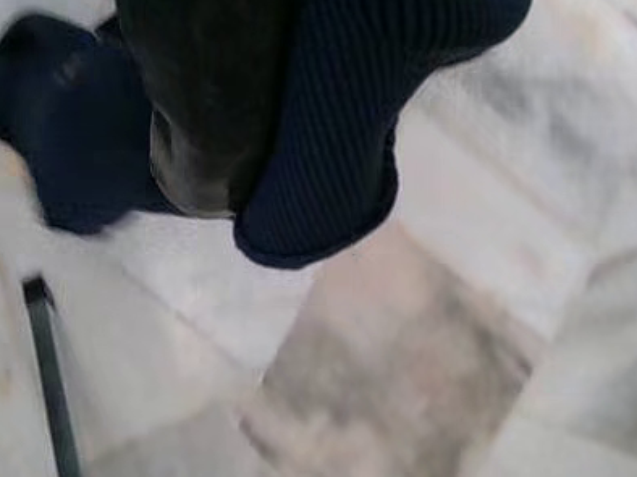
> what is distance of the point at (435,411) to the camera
Approximately 76 cm.
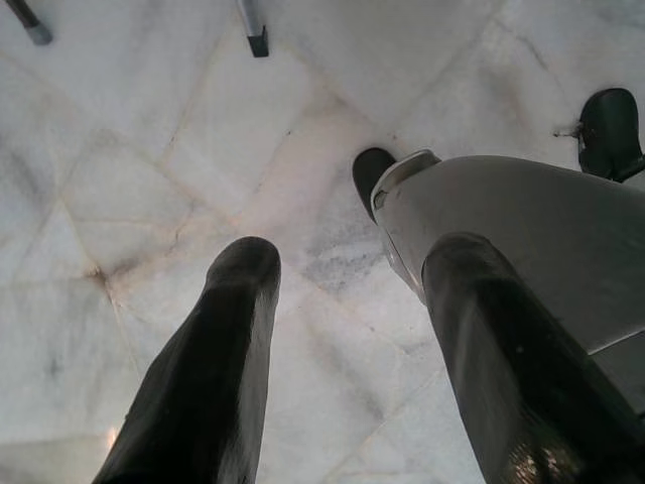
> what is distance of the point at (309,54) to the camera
Approximately 53 cm.
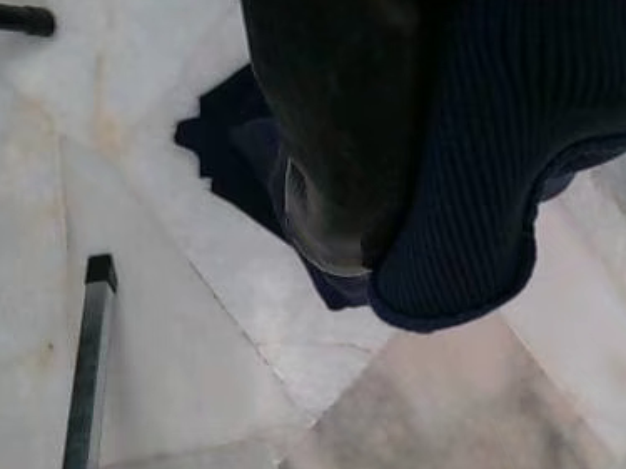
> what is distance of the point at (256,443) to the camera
Approximately 67 cm.
